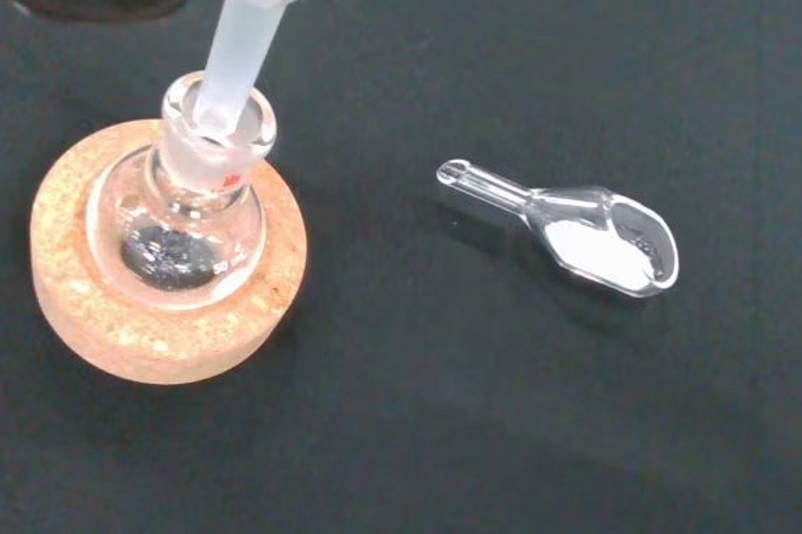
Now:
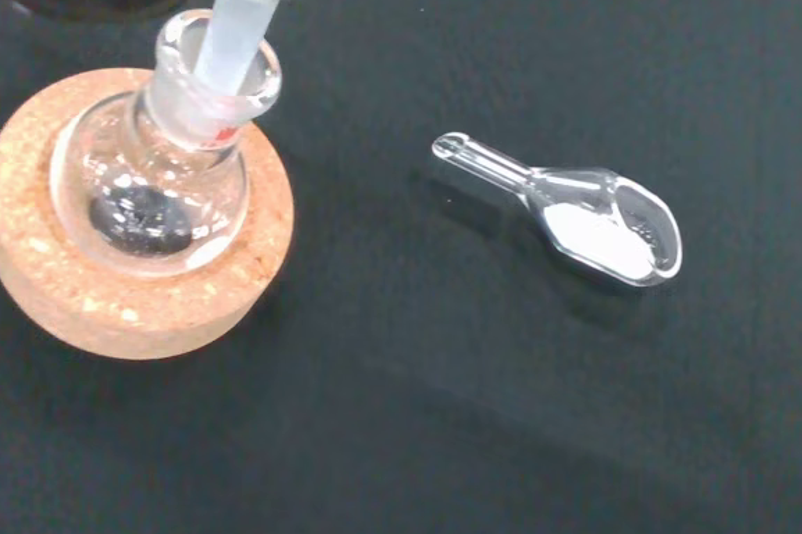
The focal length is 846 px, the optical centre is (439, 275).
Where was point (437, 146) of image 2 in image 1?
[441, 173]
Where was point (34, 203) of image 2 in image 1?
[72, 248]
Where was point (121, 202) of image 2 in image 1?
[149, 244]
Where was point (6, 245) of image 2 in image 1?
[49, 287]
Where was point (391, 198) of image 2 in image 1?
[399, 223]
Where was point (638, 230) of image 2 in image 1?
[637, 243]
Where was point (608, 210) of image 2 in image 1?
[604, 226]
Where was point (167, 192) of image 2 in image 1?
[190, 233]
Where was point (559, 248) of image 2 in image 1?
[561, 263]
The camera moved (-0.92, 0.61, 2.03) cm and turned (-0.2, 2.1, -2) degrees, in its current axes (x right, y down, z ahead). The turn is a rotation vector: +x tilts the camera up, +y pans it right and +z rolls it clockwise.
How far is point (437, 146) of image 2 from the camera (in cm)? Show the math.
In image 1: (441, 173)
Lens distortion: small
Corrected for the turn = (441, 173) rotated by (0.2, -2.1, 2) degrees = (414, 170)
Shift in y = 170 - 146 = 24 px
Pixels from centre = 170 - 275 = -105 px
Depth = (focal length · move down - pixels from centre · move ahead) / shift = (846 · 0.61 - (-105) · 2.03) / 24 = (516.06 - (-213.15)) / 24 = 729.21 / 24 = 30.4 cm
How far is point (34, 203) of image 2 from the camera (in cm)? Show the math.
In image 1: (72, 248)
Lens distortion: small
Corrected for the turn = (72, 248) rotated by (0.2, -2.1, 2) degrees = (36, 231)
Shift in y = 231 - 203 = 28 px
Pixels from centre = 231 - 275 = -44 px
Depth = (focal length · move down - pixels from centre · move ahead) / shift = (846 · 0.61 - (-44) · 2.03) / 28 = (516.06 - (-89.32)) / 28 = 605.38 / 28 = 21.6 cm
